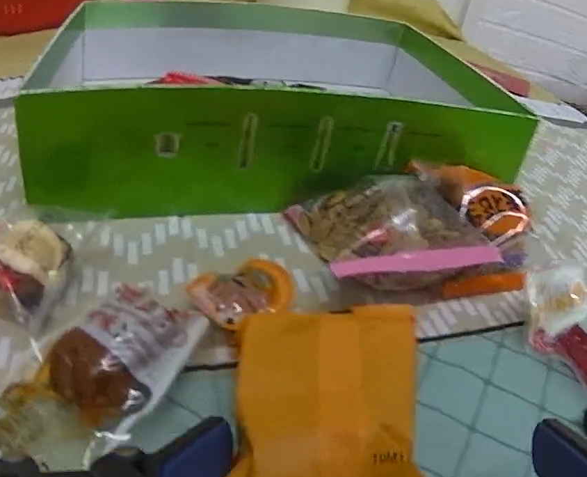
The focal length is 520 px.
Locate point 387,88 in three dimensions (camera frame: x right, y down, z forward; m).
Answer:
(0.083, -0.141, 0.465)

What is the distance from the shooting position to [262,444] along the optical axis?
5.40 inches

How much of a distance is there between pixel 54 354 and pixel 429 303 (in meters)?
0.162

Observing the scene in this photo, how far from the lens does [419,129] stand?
0.855 feet

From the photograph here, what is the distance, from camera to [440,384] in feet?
0.633

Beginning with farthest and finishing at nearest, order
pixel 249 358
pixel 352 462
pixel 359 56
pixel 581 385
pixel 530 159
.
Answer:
pixel 359 56
pixel 530 159
pixel 581 385
pixel 249 358
pixel 352 462

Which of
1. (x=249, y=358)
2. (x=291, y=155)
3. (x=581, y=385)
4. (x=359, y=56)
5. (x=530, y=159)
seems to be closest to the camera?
(x=249, y=358)

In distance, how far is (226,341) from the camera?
0.647 feet

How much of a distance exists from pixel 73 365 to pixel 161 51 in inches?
12.50

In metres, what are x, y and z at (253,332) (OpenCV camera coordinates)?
(-0.014, 0.031, 0.171)

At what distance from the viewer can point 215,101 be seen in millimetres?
227

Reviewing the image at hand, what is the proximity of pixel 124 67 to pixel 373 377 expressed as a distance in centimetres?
35.2

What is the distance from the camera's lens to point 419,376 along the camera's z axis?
7.66 inches

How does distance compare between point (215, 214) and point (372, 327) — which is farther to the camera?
point (215, 214)

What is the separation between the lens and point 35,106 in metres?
0.205

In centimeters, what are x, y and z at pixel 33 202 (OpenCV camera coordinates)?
(-12.9, -2.1, 23.3)

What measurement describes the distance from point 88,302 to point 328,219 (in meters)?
0.117

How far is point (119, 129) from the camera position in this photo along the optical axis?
224 mm

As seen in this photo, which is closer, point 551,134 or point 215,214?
point 215,214

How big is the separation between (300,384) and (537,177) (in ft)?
1.007

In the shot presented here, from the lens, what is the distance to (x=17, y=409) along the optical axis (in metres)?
0.149

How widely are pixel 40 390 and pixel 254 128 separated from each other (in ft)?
0.483

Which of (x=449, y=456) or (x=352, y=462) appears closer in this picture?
(x=352, y=462)
